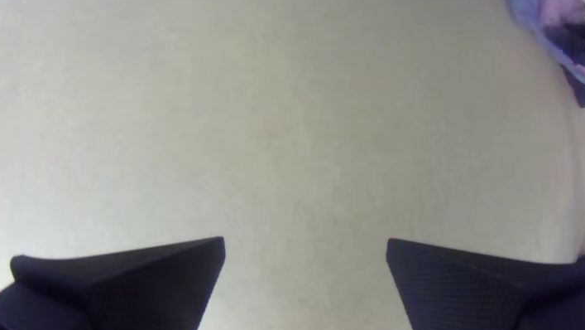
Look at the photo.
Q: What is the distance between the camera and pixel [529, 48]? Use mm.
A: The z-distance from the camera to pixel [529, 48] is 338 millimeters.
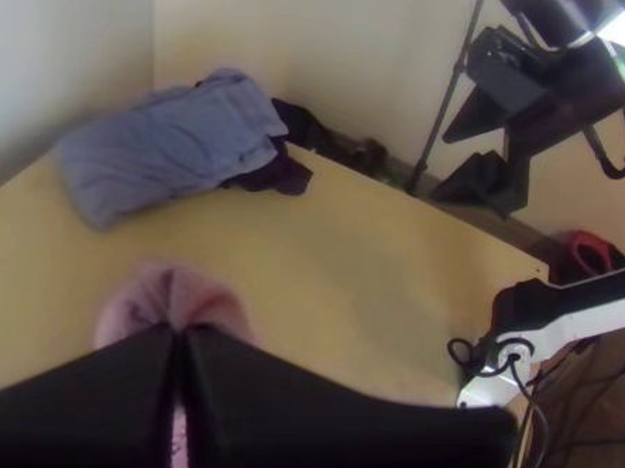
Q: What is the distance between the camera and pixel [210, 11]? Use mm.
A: The z-distance from the camera to pixel [210, 11] is 1278 millimeters.
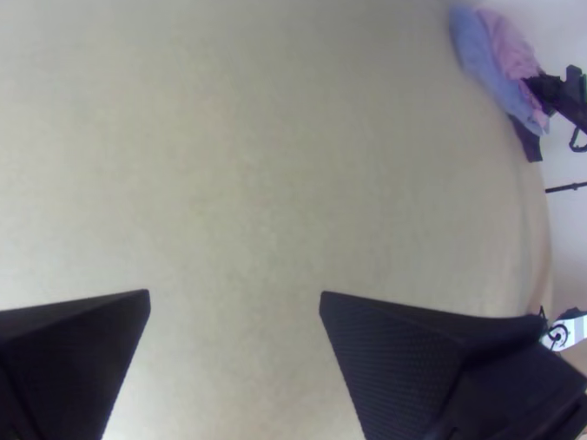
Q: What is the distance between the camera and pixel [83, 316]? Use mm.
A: The z-distance from the camera to pixel [83, 316] is 56 millimeters.
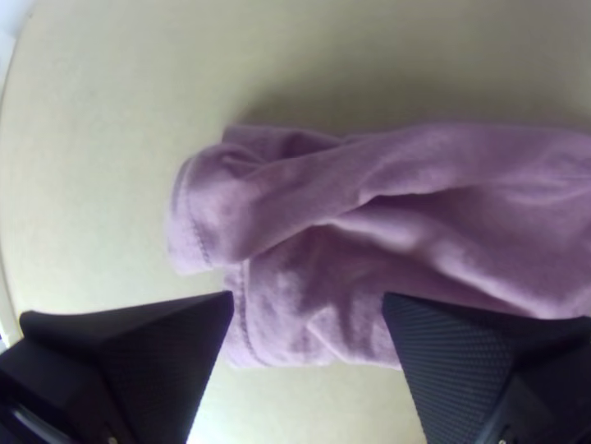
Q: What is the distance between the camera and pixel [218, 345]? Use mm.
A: The z-distance from the camera to pixel [218, 345] is 98 millimeters.
